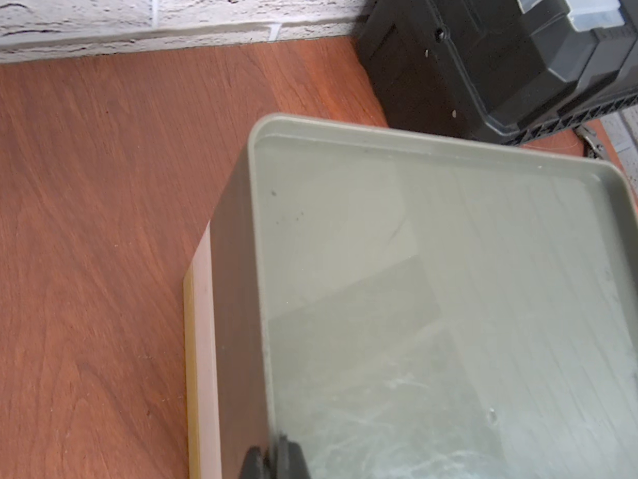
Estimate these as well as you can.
As the crow flies, the grey-topped drawer box seen at (456, 315) to the spot at (26, 296) is 29.5 cm.
The distance from the camera to the spot at (469, 374) comes out to 13.7 cm.
The photo places the grey-topped drawer box seen at (456, 315) at a depth of 14.4 cm.
Looking through the camera, the spot at (580, 310) is about 16.9 cm away.
When the spot at (224, 433) and the spot at (37, 160) are compared by camera distance, the farther is the spot at (37, 160).
Between the spot at (26, 296) and the spot at (396, 349), the one that lies farther from the camera is the spot at (26, 296).
A string stretched from the spot at (274, 237) to the spot at (469, 374) would measure 8.8 cm.
